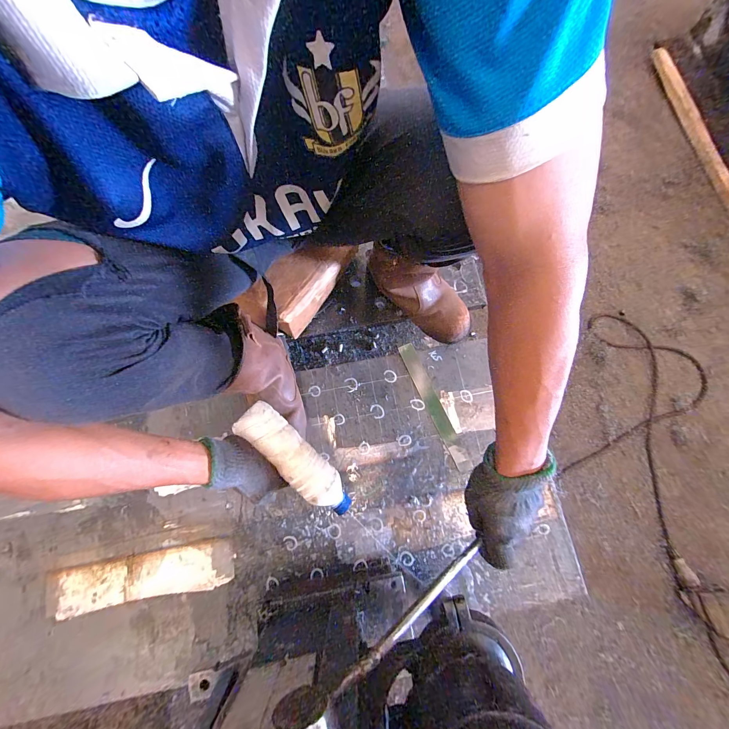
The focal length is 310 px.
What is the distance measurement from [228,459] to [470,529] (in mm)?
452

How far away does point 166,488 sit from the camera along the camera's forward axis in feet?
1.935

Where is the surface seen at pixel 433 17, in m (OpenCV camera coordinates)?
(0.035, -0.173, 0.156)

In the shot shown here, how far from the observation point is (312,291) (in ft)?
1.866

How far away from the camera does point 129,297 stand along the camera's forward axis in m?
0.255

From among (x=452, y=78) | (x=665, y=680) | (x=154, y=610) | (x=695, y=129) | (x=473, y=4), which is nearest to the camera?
(x=473, y=4)

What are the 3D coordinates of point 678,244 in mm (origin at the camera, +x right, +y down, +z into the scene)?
(1563, -595, 1554)

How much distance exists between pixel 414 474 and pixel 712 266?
6.412ft

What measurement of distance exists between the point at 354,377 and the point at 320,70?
50.4 cm

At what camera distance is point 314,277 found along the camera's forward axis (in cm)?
56.8

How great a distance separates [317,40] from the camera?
0.173 metres

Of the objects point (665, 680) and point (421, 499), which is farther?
point (665, 680)

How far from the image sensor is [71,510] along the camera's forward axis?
0.576 m

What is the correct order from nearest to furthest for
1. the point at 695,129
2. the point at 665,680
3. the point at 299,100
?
the point at 299,100
the point at 665,680
the point at 695,129

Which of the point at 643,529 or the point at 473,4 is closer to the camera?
the point at 473,4

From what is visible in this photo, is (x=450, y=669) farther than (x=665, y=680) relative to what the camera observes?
No

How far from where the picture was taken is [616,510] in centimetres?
128.2

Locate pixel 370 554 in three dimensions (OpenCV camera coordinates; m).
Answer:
(0.011, 0.346, 0.570)

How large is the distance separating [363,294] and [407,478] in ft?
1.286

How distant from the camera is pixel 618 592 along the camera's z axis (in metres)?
1.222

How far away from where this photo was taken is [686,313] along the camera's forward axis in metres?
1.434

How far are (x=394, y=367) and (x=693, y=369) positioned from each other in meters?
1.589

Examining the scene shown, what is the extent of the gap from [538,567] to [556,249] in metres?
0.606
